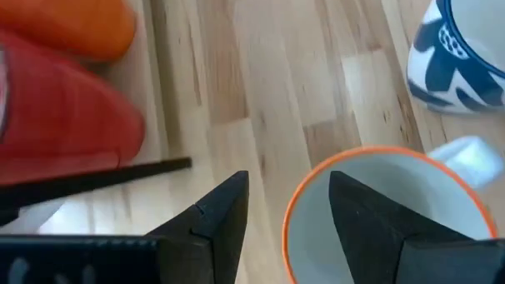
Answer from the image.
**Question:** What's the left-right separation from the fingertips to the orange mug near column 75, row 17?
**Answer:** left: 0.136 metres

**Question:** In this camera frame, is the orange mug near column 75, row 17 above or below where the gripper is pointing, i.e. should it move up or down?
**Answer:** up

**Question:** What's the forward offset of the orange mug near column 75, row 17 from the fingertips along the tool axis?
**Answer:** 0.092 metres

